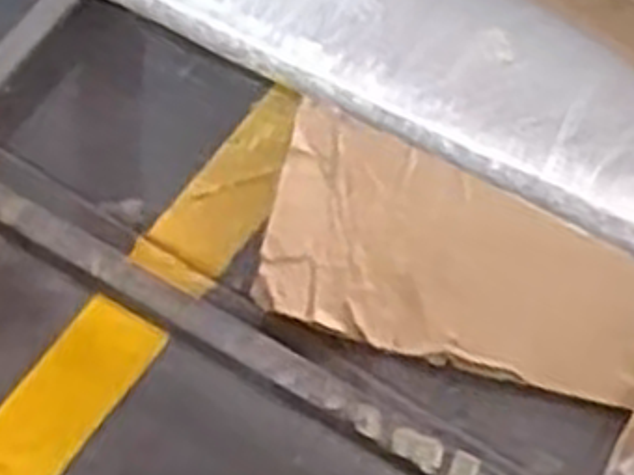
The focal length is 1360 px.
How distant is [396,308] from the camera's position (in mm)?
1627

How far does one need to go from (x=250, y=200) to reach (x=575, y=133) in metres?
0.87

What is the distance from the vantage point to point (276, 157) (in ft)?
5.75

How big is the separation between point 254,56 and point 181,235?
0.77 m

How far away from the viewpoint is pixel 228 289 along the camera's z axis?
162.6 cm

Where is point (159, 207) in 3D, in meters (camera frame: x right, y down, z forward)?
(-0.200, -0.038, 1.716)

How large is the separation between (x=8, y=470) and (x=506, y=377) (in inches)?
22.71

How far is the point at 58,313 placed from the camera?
161.0 cm

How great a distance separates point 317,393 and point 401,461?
11.5 cm

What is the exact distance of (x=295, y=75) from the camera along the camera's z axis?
943mm

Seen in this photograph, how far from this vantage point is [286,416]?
152.9 cm

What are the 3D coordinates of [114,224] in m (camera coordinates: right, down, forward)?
(-0.255, -0.016, 1.698)

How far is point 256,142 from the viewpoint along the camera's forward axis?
1.76m

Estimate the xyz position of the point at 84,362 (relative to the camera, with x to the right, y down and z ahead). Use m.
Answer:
(-0.271, 0.146, 1.579)

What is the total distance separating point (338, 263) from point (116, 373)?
0.29 metres

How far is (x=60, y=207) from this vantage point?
1.69 metres

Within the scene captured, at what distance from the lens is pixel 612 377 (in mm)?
1590
